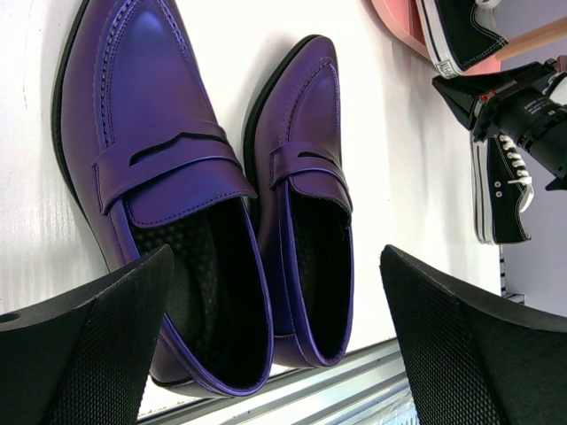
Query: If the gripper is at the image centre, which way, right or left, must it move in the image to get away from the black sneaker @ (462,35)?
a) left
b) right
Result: a) left
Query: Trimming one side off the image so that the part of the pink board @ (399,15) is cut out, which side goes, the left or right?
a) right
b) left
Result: a) right
